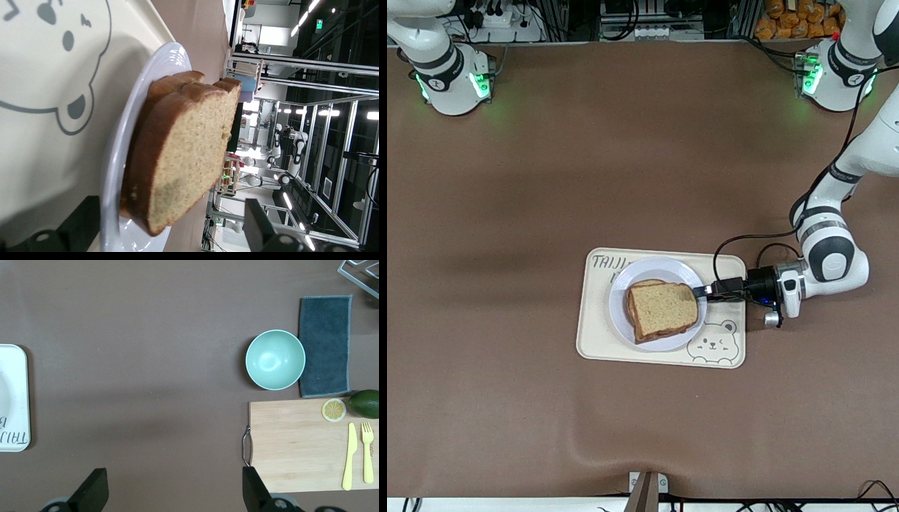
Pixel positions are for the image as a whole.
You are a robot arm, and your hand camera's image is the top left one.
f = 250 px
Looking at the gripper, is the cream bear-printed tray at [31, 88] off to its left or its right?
left
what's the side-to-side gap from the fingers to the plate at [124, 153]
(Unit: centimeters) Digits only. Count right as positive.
-2.6
